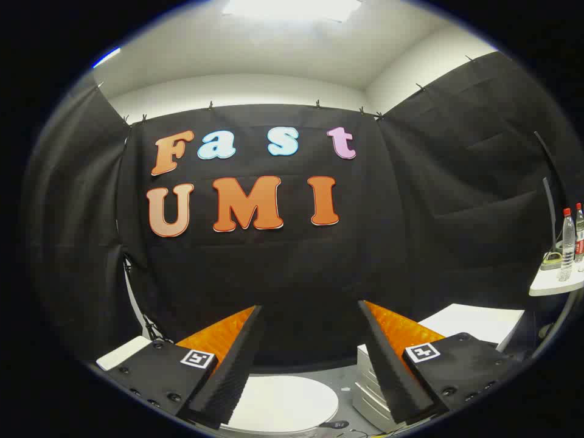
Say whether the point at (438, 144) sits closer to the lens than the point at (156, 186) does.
yes
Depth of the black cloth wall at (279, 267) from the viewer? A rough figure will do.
112 centimetres
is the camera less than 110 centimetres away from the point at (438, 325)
yes
